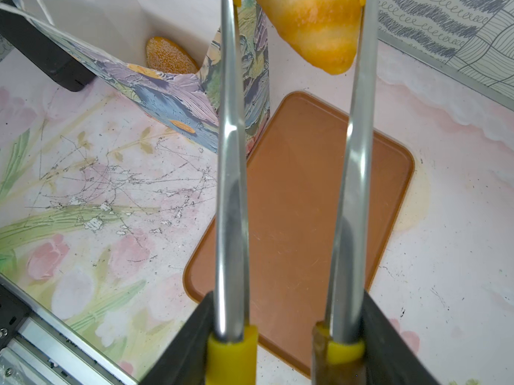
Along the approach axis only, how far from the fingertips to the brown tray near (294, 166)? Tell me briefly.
Around 33.7 centimetres forward.

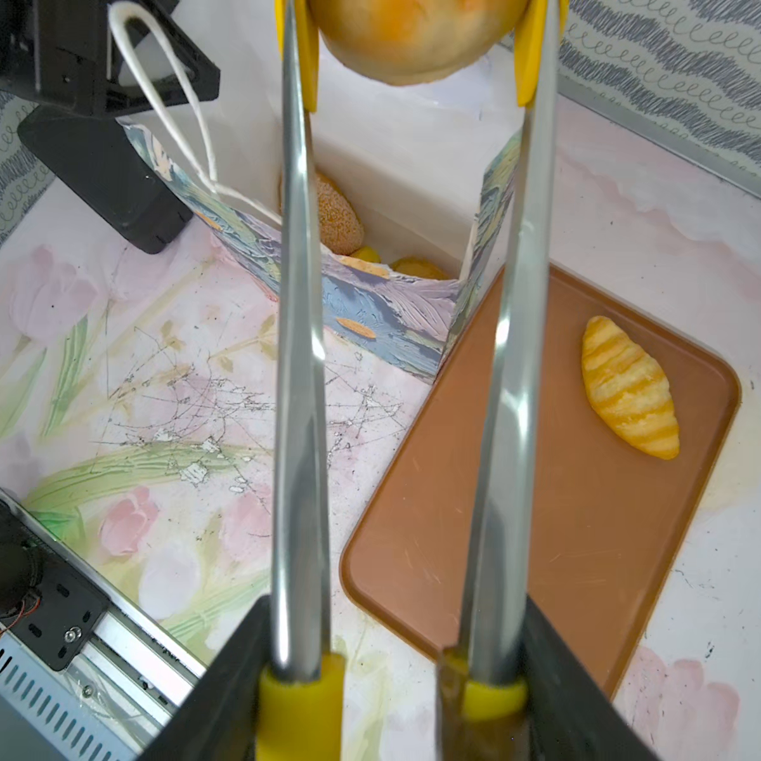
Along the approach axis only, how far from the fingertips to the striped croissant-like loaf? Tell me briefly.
Around 28.9 centimetres forward.

